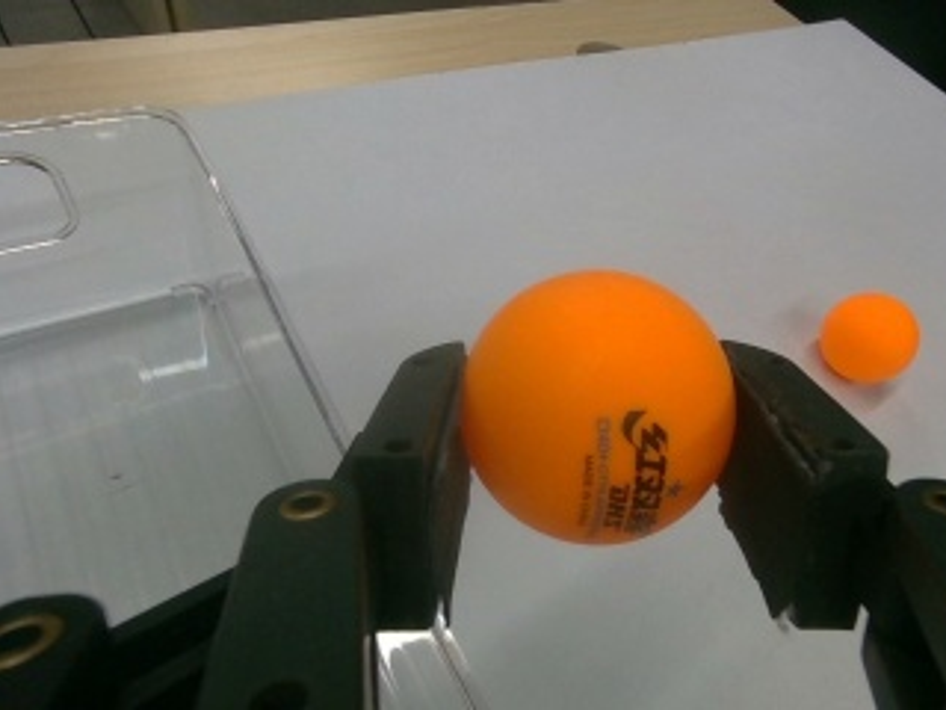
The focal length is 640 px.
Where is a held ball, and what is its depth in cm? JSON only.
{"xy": [592, 403], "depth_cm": 7.1}
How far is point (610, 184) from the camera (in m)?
0.34
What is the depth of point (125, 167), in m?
0.27
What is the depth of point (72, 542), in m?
0.18
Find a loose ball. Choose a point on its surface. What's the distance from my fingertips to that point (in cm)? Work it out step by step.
Where the fingertips would meet: at (584, 398), depth ≈ 11.4 cm
Loose ball: at (870, 338), depth ≈ 27.2 cm
Ahead = object depth - fingertip depth = 27.2 - 11.4 = 15.8 cm
Right of the fingertips ≈ 13.5 cm
Down from the fingertips ≈ -1.5 cm
Distance = √(ahead² + right² + down²) = √(15.8² + 13.5² + (-1.5)²) = 20.8 cm
